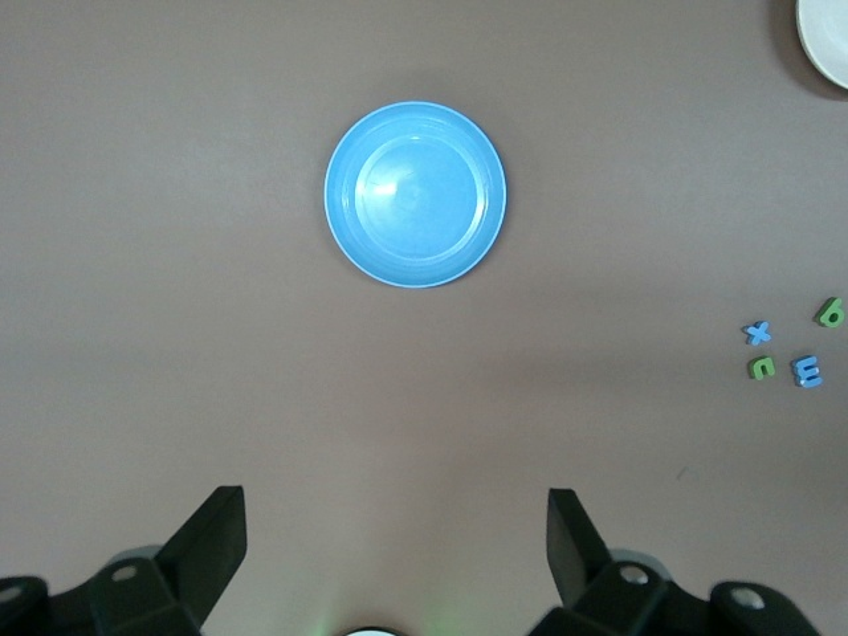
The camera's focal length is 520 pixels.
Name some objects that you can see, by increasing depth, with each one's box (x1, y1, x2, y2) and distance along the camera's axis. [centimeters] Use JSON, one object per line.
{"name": "blue plate", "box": [325, 102, 506, 288], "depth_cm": 57.9}
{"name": "blue letter", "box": [743, 321, 771, 346], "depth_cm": 60.4}
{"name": "blue letter", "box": [792, 355, 823, 388], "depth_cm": 61.0}
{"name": "green letter", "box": [749, 356, 776, 380], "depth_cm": 61.2}

